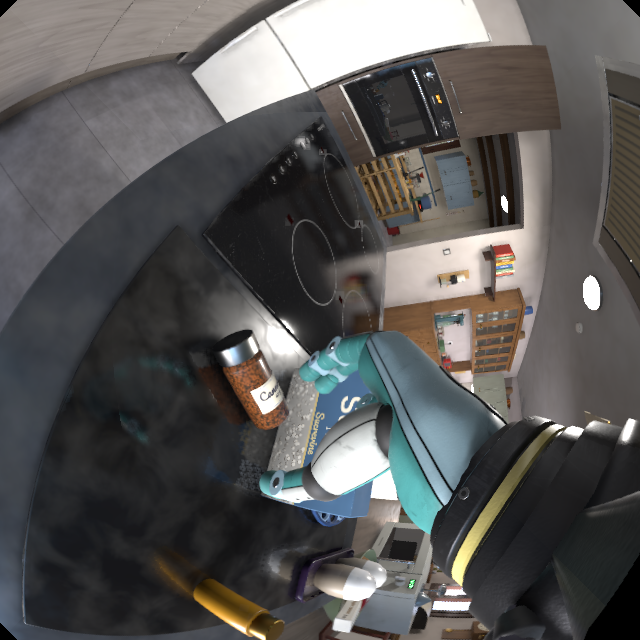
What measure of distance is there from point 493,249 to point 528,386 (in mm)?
2926

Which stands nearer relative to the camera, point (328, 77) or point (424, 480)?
point (424, 480)

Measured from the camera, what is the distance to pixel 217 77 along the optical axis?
114.1cm

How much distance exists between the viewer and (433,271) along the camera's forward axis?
299.4cm

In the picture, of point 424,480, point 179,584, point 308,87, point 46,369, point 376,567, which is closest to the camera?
point 424,480

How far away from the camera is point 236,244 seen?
0.911 feet

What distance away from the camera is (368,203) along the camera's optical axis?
87.0 centimetres

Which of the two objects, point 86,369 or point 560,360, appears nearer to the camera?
point 86,369

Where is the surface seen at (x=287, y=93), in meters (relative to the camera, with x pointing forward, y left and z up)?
(1.232, 0.204, 1.423)

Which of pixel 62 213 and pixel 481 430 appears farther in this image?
pixel 62 213

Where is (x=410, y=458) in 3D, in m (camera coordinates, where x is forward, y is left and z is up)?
(0.069, -0.027, -0.042)

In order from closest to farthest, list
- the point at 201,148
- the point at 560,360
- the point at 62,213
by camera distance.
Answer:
the point at 201,148 < the point at 62,213 < the point at 560,360

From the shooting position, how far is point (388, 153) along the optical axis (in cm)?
150.5

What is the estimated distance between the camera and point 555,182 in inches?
62.00

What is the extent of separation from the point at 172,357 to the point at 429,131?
1.87m

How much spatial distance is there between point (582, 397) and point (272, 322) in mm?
3019

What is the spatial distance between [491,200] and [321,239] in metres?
5.68

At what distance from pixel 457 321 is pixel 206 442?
140.37 inches

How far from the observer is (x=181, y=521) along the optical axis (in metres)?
0.16

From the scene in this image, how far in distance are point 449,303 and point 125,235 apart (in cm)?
359.2

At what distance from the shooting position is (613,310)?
1087mm

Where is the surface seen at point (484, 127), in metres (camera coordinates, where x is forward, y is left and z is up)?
(1.138, -1.043, 1.220)

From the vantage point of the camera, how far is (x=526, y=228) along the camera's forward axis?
7.050 ft
